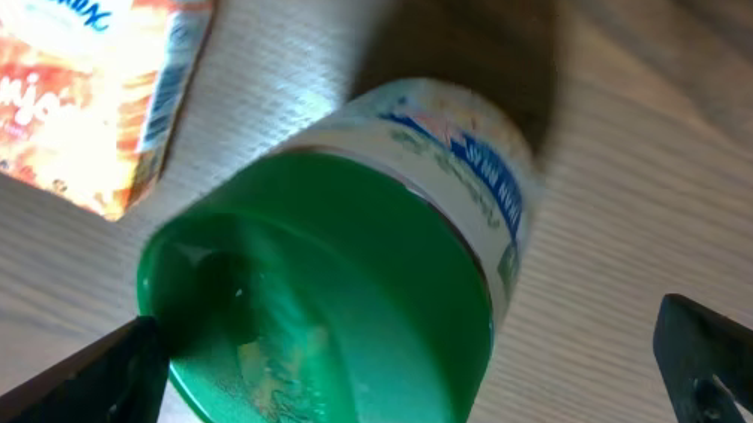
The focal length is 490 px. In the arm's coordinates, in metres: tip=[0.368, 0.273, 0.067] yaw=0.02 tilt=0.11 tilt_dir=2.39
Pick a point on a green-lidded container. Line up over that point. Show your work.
Green-lidded container: at (328, 277)
Where the gripper would land: (397, 346)
Error right in the image ~ -0.010 m
Error up in the image ~ 0.021 m
Image right, in the arm's axes = (cos(yaw), sin(yaw)) = (cos(0.02), sin(0.02)) = (1.000, 0.020)
Image up, in the arm's axes = (-sin(yaw), cos(yaw)) = (-0.020, 1.000)
Move = error right * image right + error up * image up = -0.010 * (1.000, 0.020) + 0.021 * (-0.020, 1.000) = (-0.010, 0.021) m
Target = tip + move = (0.368, 0.273) + (-0.010, 0.021) = (0.358, 0.294) m
Length of the move = sqrt((-0.010)**2 + 0.021**2) = 0.023 m
Lined up before the move (within 0.02 m)? 0.023 >= 0.02, so no
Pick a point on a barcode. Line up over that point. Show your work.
Barcode: at (172, 75)
Where the gripper would land: (397, 346)
Error right in the image ~ -0.071 m
Error up in the image ~ 0.042 m
Image right, in the arm's axes = (cos(yaw), sin(yaw)) = (cos(0.02), sin(0.02)) = (1.000, 0.020)
Image up, in the arm's axes = (-sin(yaw), cos(yaw)) = (-0.020, 1.000)
Move = error right * image right + error up * image up = -0.071 * (1.000, 0.020) + 0.042 * (-0.020, 1.000) = (-0.072, 0.041) m
Target = tip + move = (0.368, 0.273) + (-0.072, 0.041) = (0.296, 0.314) m
Length of the move = sqrt((-0.072)**2 + 0.041**2) = 0.083 m
Lined up before the move (within 0.02 m)? 0.083 >= 0.02, so no
